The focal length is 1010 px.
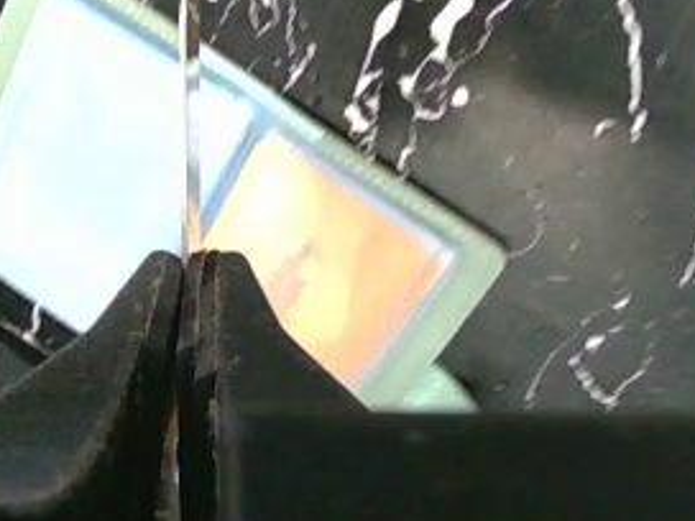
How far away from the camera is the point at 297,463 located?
0.111 feet

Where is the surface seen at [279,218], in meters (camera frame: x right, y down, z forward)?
(-0.019, -0.012, 0.276)

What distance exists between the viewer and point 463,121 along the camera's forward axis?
0.851ft

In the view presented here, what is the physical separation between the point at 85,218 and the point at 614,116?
0.151 m

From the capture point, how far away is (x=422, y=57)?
0.256 meters

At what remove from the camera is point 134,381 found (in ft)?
0.300

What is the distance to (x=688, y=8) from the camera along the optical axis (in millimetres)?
233

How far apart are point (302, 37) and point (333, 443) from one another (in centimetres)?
23.8

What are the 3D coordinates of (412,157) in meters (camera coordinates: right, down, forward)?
(0.017, -0.027, 0.267)

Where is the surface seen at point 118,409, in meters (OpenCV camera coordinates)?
(-0.019, 0.012, 0.084)

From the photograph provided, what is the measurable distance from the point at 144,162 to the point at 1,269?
2.63 inches

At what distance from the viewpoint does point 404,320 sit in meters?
0.276

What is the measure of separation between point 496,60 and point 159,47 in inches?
3.60

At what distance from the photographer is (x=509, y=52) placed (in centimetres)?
24.9

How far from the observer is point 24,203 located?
0.300 meters

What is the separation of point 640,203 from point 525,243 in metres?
0.030

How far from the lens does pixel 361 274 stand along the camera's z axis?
27.5 cm

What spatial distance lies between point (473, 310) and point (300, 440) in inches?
9.71
